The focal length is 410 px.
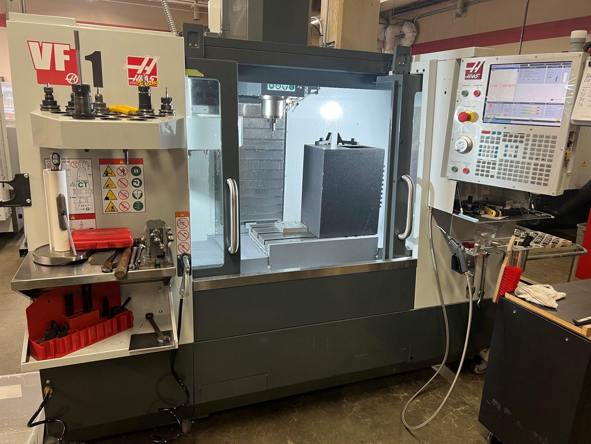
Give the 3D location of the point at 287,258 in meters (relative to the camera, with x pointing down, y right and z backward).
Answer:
(0.18, -0.04, -2.07)

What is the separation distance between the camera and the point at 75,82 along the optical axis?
1.44 metres

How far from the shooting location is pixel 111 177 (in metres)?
1.55

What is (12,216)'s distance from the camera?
4.76 m

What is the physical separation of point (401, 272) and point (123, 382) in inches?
54.4

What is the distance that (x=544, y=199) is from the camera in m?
5.45

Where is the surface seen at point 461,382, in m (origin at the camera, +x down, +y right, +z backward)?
(0.94, 0.98, -2.43)

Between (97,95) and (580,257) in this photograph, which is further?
(580,257)

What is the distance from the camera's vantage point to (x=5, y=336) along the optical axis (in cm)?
288

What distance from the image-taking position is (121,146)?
1223mm

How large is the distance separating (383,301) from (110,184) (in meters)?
1.39

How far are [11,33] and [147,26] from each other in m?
7.10

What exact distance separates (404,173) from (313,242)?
0.57 m

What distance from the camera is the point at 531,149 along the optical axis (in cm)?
170

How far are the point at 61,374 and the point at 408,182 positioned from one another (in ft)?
5.60

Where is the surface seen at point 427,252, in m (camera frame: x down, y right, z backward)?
(0.16, 0.69, -2.16)

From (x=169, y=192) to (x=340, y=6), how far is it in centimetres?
126

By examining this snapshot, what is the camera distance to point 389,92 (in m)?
2.12

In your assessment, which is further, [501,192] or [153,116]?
[501,192]

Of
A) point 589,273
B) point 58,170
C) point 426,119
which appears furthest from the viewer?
point 589,273

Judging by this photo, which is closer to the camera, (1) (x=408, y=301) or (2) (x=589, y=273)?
(1) (x=408, y=301)

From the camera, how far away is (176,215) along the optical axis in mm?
1676

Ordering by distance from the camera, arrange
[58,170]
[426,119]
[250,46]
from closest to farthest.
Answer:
1. [58,170]
2. [250,46]
3. [426,119]
